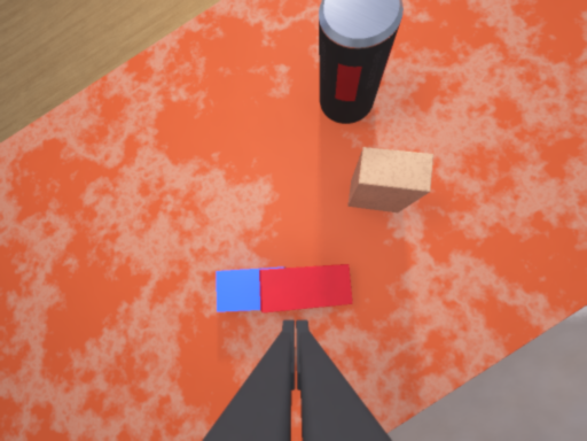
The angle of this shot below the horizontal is 79°.
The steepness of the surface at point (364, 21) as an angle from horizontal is 0°.
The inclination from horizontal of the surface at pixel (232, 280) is 0°.
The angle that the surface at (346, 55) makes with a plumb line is 0°.
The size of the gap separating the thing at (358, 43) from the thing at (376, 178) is 6.9 cm.
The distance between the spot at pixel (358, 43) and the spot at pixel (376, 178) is 10.4 cm.
